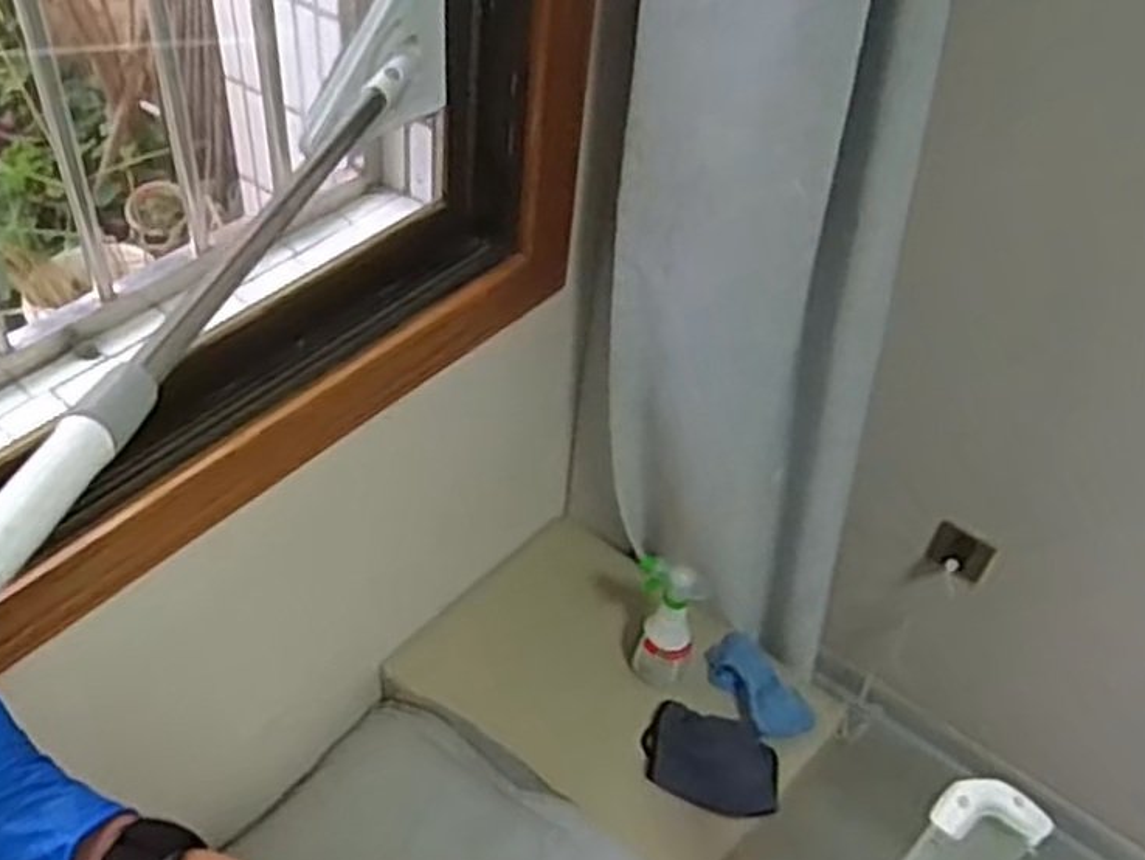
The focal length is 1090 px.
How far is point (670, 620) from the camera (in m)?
1.41
